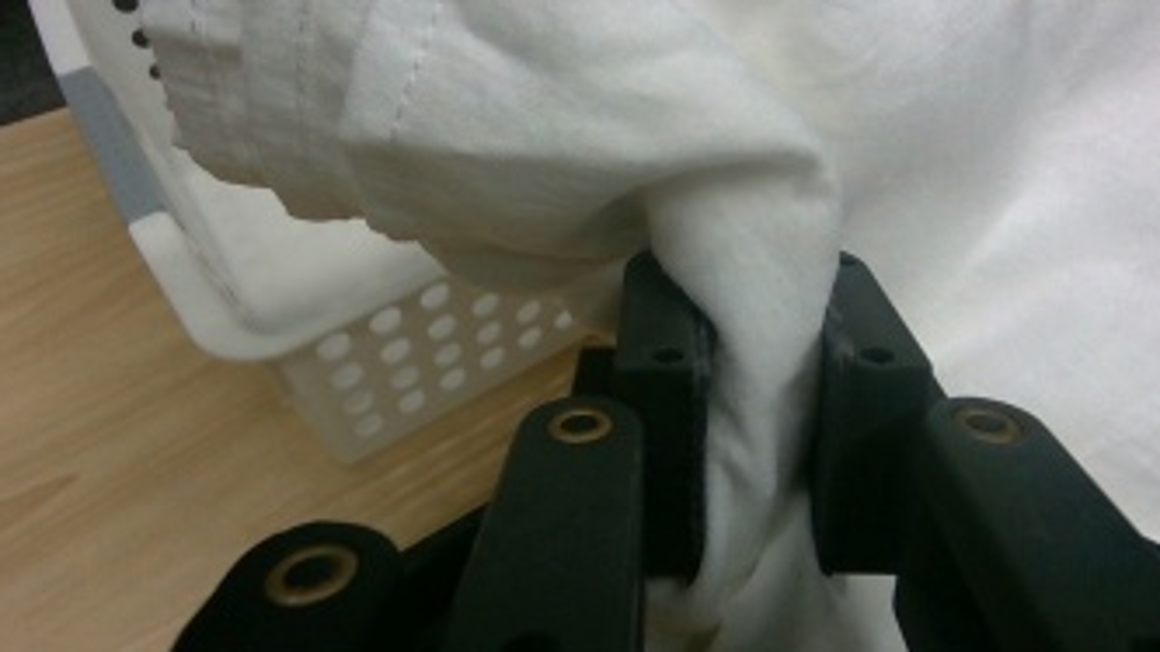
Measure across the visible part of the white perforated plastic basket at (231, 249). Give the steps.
True size ≈ 18.5 cm
Edges: (45, 47), (468, 399)
Size in the image = √((468 - 45)² + (399 - 47)²) = 550 px
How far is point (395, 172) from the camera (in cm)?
9.2
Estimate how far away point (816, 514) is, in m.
0.085
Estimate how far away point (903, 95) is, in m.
0.113
